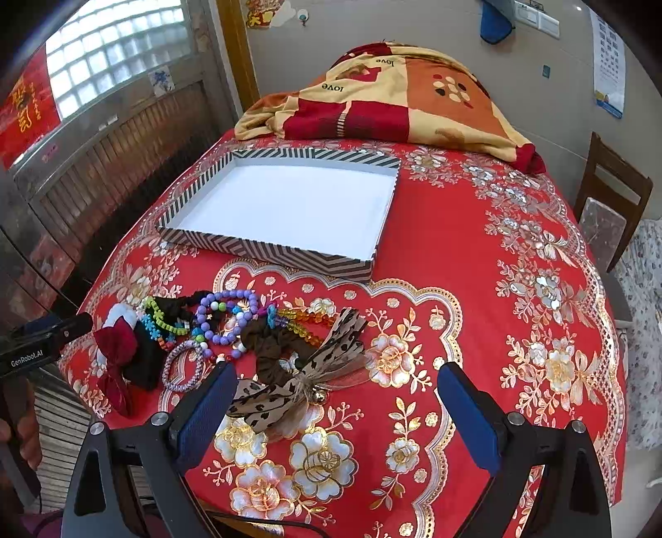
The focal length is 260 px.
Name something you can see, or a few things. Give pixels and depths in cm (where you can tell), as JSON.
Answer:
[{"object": "red floral tablecloth", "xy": [476, 265], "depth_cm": 26.9}, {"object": "leopard-print ribbon bow", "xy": [306, 381], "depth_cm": 19.9}, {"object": "purple bead bracelet", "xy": [228, 315]}, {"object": "folded blanket", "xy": [389, 95], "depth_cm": 44.4}, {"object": "striped shallow box", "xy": [265, 244], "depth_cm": 26.0}, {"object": "brown scrunchie", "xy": [273, 352], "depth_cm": 20.8}]

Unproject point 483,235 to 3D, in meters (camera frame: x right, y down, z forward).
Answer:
(0.202, -0.078, 0.295)

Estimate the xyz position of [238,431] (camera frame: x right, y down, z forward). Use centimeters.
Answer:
(-8.4, 12.2, 19.2)

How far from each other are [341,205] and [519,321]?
0.892 feet

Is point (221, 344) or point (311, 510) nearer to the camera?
point (311, 510)

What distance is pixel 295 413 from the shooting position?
199 mm

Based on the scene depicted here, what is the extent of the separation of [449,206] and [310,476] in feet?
1.221

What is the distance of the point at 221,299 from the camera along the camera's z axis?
26.6 cm

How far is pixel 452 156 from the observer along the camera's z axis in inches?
16.61

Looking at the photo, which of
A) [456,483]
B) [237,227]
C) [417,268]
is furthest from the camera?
[237,227]

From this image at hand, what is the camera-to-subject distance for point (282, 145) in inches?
19.07

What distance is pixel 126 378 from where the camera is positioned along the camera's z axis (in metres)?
0.203

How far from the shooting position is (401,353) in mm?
222

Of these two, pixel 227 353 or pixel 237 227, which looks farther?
pixel 237 227

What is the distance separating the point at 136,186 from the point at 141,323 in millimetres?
471

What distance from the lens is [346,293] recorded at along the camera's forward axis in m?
0.262

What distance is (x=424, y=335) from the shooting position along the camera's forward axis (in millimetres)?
229

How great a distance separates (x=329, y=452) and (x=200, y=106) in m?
0.903
